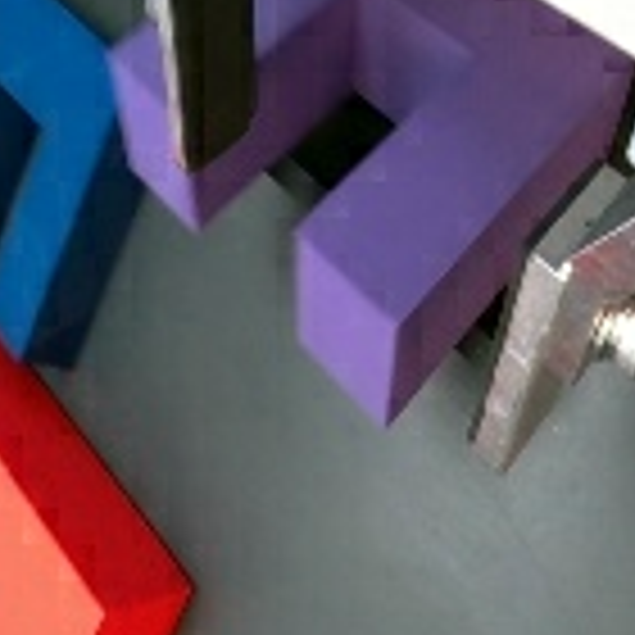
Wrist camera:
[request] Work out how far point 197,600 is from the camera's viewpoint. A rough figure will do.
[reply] ~27 centimeters
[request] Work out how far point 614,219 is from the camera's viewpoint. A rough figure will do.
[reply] ~10 centimeters
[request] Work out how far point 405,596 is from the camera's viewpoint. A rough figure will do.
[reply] ~24 centimeters
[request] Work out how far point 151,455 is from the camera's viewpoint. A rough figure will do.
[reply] ~29 centimeters
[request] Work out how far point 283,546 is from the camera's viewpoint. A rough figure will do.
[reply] ~26 centimeters
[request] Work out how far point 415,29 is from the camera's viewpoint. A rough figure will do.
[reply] ~20 centimeters
